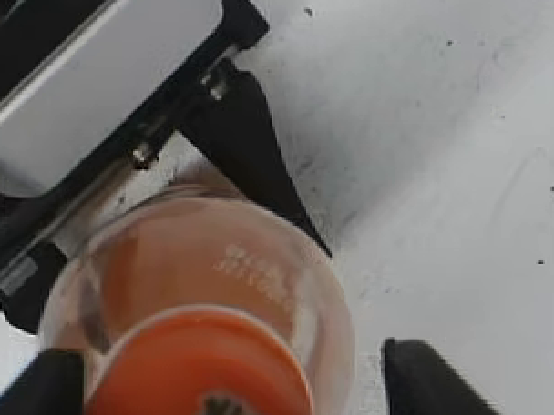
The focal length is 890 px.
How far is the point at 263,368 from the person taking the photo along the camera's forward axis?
103 mm

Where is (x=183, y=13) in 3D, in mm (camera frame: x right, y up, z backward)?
(-22, 46, -211)

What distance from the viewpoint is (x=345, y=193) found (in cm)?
34.4

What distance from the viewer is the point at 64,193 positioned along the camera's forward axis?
26.8cm

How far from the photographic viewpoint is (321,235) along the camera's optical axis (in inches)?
13.53

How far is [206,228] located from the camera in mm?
146

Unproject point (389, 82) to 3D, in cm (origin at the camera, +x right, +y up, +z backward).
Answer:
(4.3, 4.7, -34.3)

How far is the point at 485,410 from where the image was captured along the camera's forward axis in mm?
100

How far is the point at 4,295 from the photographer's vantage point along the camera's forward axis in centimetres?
27.8

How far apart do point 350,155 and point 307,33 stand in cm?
4.9

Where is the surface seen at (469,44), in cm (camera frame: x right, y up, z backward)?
(7.3, 6.2, -34.5)

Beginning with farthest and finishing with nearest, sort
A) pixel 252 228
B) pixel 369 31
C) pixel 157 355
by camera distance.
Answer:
pixel 369 31
pixel 252 228
pixel 157 355

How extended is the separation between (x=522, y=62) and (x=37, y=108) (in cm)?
21.1

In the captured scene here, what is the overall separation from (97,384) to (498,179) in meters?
0.266

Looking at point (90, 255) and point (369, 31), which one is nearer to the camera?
point (90, 255)

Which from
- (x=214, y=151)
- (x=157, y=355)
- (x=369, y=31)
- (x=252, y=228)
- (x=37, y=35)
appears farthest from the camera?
(x=369, y=31)

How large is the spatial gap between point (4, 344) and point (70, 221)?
0.072 m

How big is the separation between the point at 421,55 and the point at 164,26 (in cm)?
15.8

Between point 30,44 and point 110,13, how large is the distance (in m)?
0.020

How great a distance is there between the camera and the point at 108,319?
12.6 centimetres

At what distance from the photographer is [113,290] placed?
0.134 metres

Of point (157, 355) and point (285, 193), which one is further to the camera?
point (285, 193)

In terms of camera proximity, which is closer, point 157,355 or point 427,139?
point 157,355
